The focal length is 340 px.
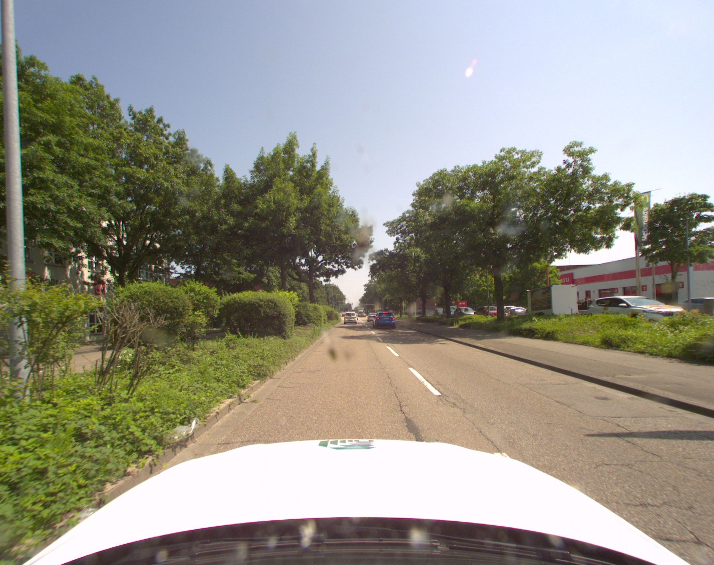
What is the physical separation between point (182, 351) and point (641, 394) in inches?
353

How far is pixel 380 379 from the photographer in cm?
754

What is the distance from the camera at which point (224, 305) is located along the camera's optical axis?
42.3 feet

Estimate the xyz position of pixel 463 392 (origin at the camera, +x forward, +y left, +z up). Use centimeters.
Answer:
(649, -203, -208)

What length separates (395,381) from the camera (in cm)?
734

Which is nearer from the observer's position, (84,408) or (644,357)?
(84,408)

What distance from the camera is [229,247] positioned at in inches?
919

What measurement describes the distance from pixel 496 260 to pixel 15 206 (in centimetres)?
2292

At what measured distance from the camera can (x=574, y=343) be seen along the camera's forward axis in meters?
12.7

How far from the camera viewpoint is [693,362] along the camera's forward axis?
26.8ft

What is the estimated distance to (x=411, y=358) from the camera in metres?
11.3

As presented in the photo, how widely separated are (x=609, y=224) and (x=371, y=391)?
61.3ft

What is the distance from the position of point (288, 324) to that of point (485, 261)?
16399mm

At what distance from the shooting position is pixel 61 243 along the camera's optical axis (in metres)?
13.3

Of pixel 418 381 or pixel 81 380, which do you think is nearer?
pixel 81 380

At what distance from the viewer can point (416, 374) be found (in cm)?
826

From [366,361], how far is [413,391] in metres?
4.21

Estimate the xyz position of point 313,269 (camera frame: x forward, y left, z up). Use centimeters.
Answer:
(3136, 404, 113)

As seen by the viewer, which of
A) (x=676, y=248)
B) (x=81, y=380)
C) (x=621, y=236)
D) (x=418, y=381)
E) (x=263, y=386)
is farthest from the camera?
(x=676, y=248)

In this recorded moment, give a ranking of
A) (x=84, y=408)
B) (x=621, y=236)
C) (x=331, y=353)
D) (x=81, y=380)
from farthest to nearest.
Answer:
(x=621, y=236) > (x=331, y=353) > (x=81, y=380) > (x=84, y=408)

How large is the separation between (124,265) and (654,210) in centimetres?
3882

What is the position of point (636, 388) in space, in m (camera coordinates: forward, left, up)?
(6.25, -5.02, -1.89)
